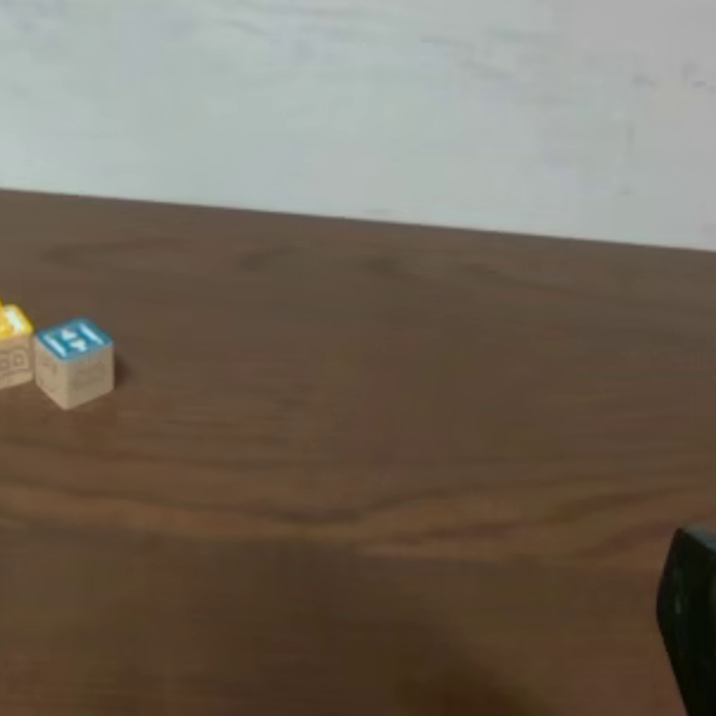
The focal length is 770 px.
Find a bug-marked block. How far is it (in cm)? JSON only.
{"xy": [74, 350], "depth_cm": 37.7}
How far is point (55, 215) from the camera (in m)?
0.579
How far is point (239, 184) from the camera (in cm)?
60.8
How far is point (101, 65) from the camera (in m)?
0.564
